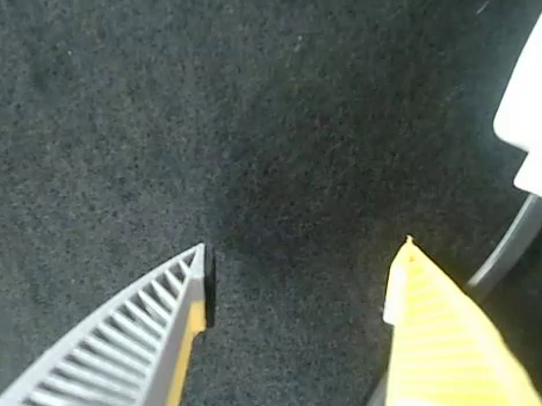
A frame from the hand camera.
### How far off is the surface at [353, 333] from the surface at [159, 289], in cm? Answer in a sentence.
Taking depth into account, the surface at [159, 289] and the surface at [353, 333] are 5.3 cm apart.

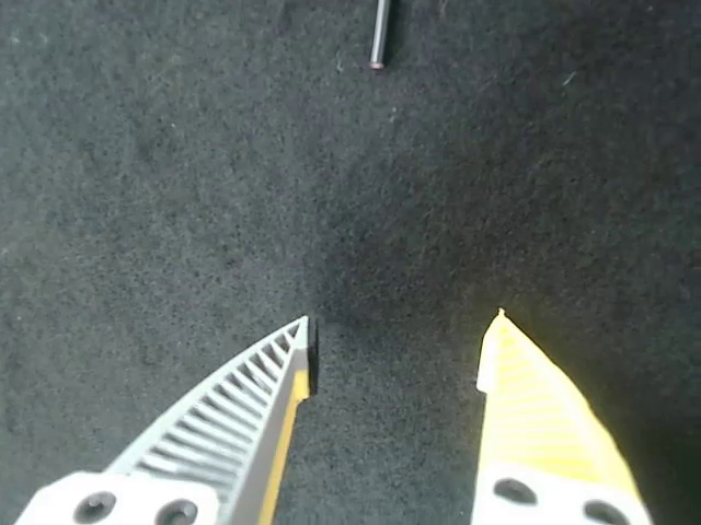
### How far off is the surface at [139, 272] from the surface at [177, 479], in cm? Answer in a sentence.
Taking depth into account, the surface at [177, 479] and the surface at [139, 272] are 7.5 cm apart.

